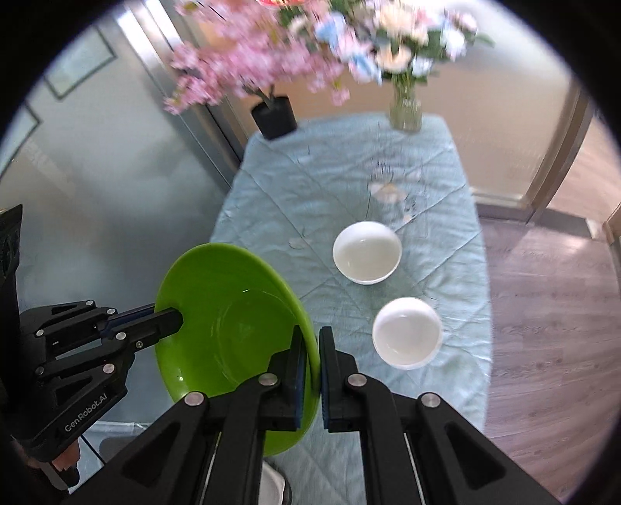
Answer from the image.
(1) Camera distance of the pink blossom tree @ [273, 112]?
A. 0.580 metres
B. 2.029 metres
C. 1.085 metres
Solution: A
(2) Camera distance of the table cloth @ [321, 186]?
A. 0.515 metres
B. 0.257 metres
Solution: A
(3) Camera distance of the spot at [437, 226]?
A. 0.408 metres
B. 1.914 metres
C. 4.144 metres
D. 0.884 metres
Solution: A
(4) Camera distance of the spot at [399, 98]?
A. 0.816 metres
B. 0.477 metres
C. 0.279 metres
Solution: B
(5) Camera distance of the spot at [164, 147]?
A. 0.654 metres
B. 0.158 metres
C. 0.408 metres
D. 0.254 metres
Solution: A
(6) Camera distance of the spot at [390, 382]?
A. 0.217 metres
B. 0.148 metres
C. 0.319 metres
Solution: C
